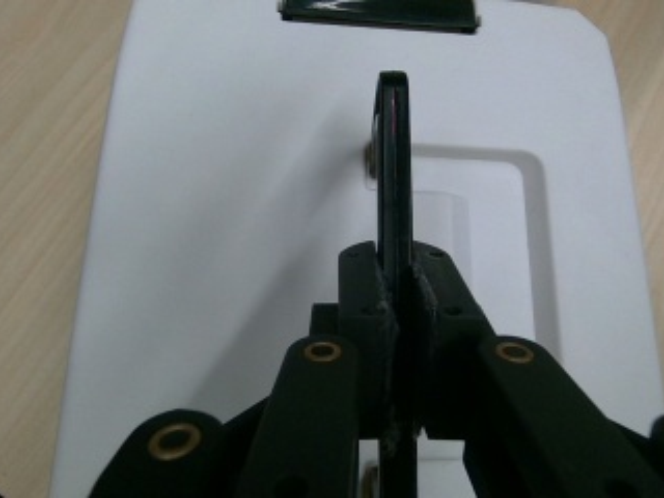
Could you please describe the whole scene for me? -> A black gripper reaches in from the bottom of the view, with a thin, dark, upright object between its jaws. Beneath it is a large white panel with rounded or cut corners and a recessed outline, lying on a light wood-grain surface. A shiny dark piece sits at the top edge of the panel.
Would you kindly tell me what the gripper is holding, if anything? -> It is holding a thin, dark, flat object on its edge.
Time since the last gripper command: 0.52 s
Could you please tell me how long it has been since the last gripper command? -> It has been 0.52 s since the last gripper command.
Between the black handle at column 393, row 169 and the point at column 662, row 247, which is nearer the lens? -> black handle at column 393, row 169
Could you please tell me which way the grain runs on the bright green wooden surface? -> The wooden surface is light tan, not green.
